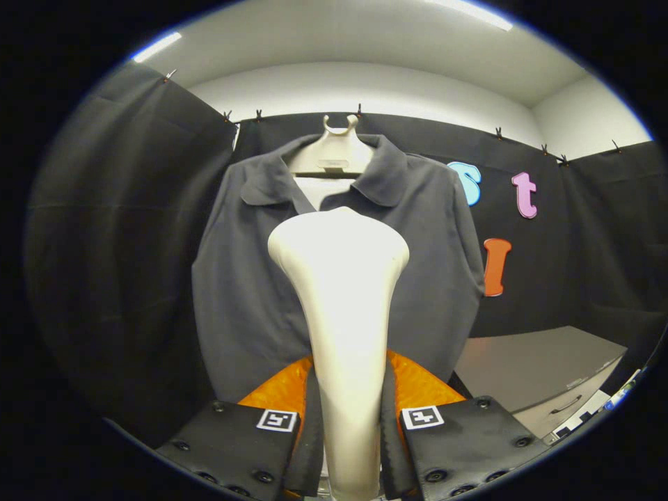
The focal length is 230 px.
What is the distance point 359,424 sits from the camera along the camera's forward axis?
0.082 m

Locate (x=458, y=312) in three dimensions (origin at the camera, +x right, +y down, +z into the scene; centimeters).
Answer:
(17.3, 9.9, 27.5)

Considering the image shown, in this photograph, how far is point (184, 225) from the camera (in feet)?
2.800

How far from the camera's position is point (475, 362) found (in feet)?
1.138

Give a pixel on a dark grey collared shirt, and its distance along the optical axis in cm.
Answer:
[249,291], 32.3 cm

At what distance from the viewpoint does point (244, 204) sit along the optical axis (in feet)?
1.122

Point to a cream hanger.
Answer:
[334, 149]

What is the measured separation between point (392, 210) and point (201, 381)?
45.91 inches

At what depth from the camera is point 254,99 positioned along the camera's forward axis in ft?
4.376

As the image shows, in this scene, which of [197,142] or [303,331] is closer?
[303,331]

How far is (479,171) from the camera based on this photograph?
0.946 m

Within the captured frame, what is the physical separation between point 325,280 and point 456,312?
247 millimetres

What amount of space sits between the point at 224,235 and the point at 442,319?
363mm

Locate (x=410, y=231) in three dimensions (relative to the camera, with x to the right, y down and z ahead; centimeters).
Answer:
(10.8, -3.2, 30.9)

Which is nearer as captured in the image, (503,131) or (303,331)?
(303,331)

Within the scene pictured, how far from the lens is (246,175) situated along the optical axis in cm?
36.4

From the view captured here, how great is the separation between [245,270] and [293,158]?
225 mm

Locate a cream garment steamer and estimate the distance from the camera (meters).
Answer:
[347,291], 0.120 meters

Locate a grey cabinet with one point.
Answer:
(541,369)

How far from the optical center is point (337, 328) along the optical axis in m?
0.112
